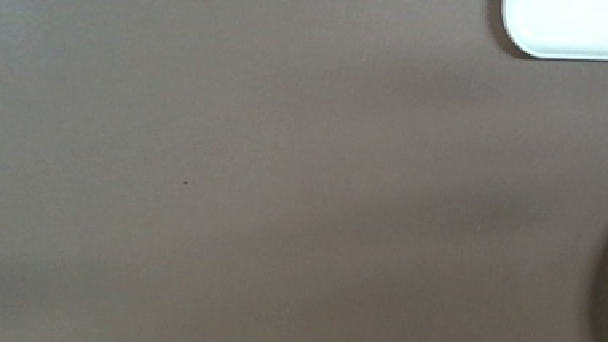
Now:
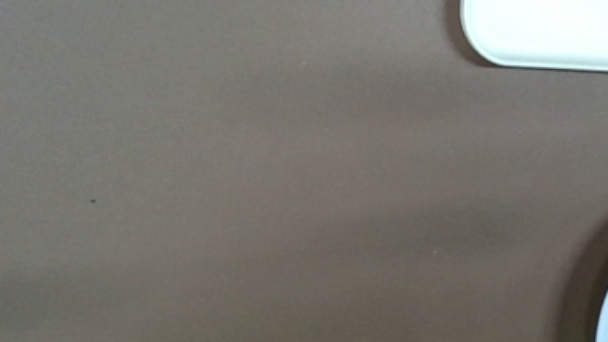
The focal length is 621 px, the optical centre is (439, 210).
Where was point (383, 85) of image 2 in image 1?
[433, 78]
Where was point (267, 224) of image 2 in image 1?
[332, 203]
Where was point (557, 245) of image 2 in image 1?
[591, 222]
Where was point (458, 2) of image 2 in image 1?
[500, 0]
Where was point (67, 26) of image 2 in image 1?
[166, 32]
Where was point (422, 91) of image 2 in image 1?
[467, 83]
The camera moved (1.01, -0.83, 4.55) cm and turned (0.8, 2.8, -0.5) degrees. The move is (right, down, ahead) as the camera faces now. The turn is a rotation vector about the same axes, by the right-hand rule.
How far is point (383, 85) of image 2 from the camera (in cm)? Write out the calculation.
Match in image 1: (433, 78)
Lens distortion: small
Without the rotation = (433, 78) rotated by (-0.8, -2.8, 0.5) degrees = (404, 87)
Disparity in x = 404 − 383 = 21 px
Pixels from centre = 404 − 439 = -35 px
Depth = (focal length × move right − pixels from centre × move ahead) / disparity = (621 × 1.01 − (-35) × 4.55) / 21 = (627.21 − (-159.25)) / 21 = 786.46 / 21 = 37.5 cm
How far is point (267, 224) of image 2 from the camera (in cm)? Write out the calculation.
Match in image 1: (332, 203)
Lens distortion: small
Without the rotation = (332, 203) rotated by (-0.8, -2.8, 0.5) degrees = (300, 211)
Disparity in x = 300 − 267 = 33 px
Pixels from centre = 300 − 439 = -139 px
Depth = (focal length × move right − pixels from centre × move ahead) / disparity = (621 × 1.01 − (-139) × 4.55) / 33 = (627.21 − (-632.45)) / 33 = 1259.66 / 33 = 38.2 cm
